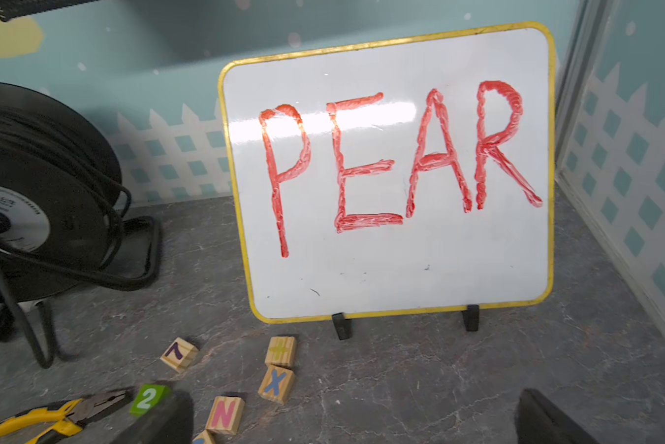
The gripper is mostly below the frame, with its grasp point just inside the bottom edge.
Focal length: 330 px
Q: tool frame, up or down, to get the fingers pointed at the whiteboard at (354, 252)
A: down
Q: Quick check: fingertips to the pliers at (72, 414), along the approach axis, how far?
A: 17.8 centimetres
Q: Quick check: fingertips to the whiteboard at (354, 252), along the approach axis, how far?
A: 26.9 centimetres
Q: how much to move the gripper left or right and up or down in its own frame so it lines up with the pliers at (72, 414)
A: left 31.7 centimetres / down 25.0 centimetres
